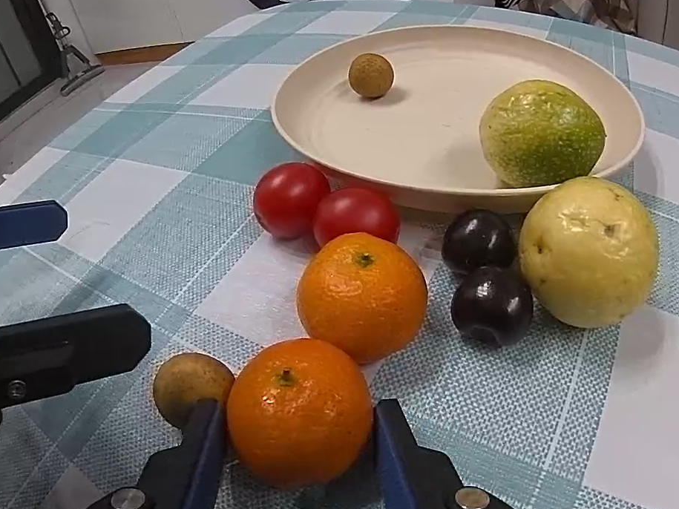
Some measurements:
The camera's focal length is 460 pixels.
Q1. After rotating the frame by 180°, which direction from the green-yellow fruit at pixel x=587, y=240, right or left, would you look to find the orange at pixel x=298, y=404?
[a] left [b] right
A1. b

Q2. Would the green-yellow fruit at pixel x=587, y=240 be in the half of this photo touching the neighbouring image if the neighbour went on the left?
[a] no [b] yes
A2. a

